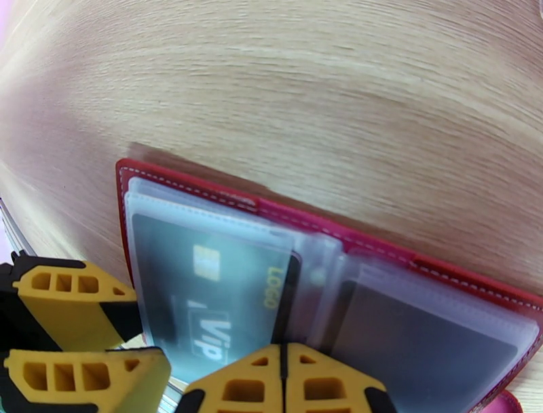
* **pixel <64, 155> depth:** 123 mm
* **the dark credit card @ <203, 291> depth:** 88 mm
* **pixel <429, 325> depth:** 63 mm
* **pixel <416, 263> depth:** 64 mm
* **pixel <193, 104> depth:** 78 mm
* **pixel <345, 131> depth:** 64 mm
